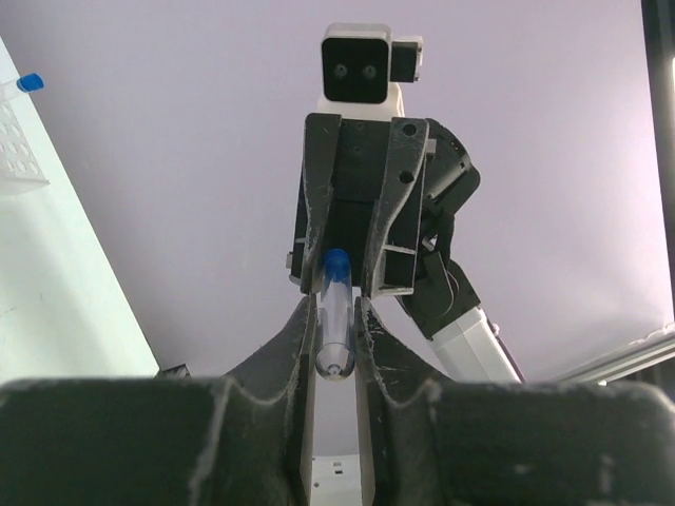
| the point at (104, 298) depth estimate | 20.4 inches |
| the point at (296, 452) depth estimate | 2.4 inches |
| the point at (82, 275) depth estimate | 19.1 inches |
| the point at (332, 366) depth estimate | 4.7 inches |
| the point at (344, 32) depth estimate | 9.8 inches |
